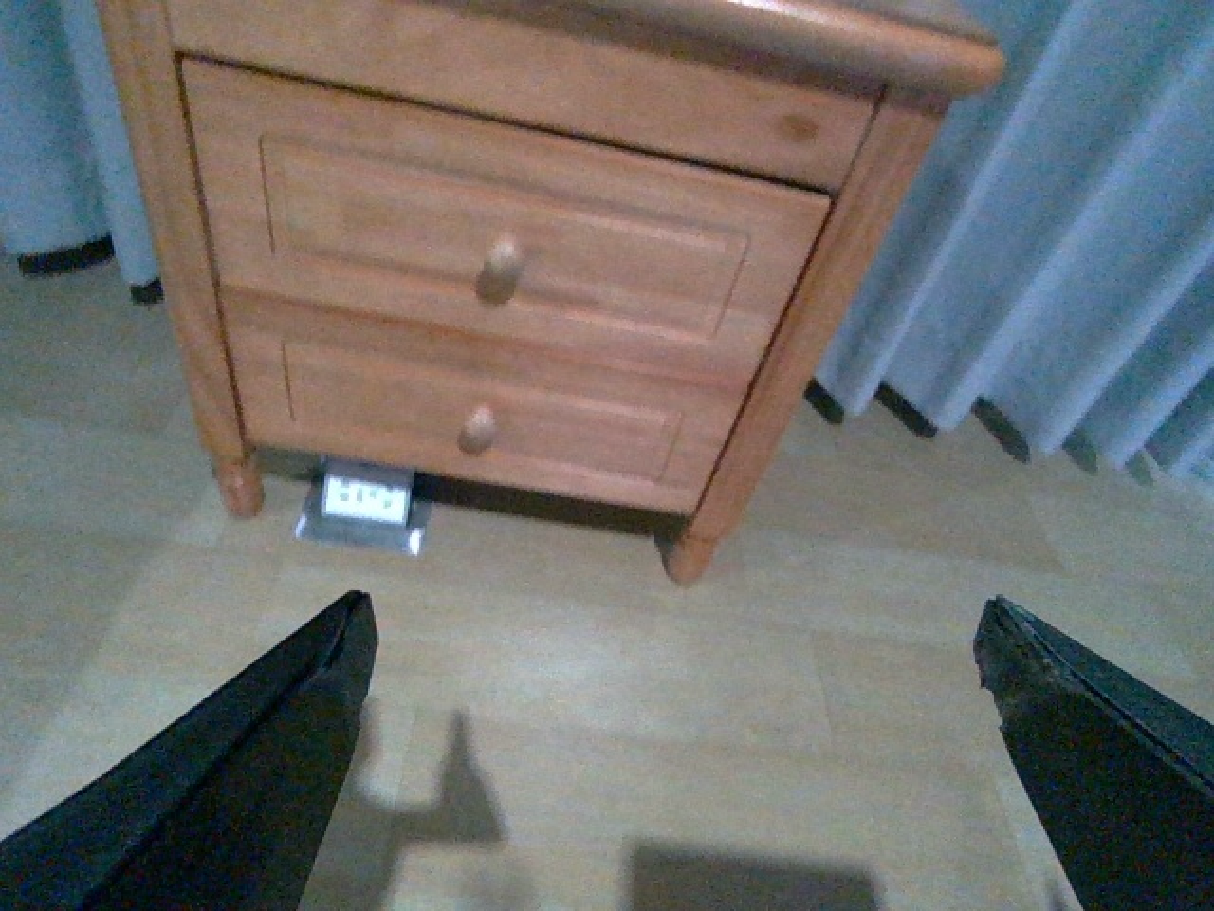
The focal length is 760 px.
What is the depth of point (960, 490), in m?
0.915
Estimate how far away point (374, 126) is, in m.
0.414
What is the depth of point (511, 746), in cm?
58.8
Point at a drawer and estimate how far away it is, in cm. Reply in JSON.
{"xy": [361, 204], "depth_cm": 44.4}
